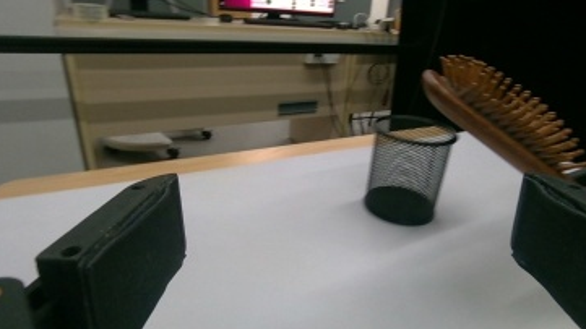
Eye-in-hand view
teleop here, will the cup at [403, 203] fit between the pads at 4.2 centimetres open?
no

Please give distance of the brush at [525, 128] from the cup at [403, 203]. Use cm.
15.2 centimetres

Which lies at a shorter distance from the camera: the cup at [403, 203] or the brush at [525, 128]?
the brush

